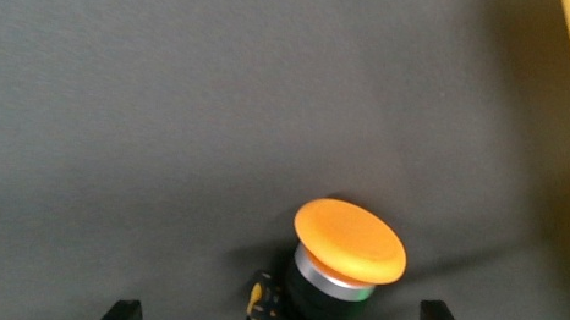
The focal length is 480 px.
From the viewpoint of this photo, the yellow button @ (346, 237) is 6 inches away.
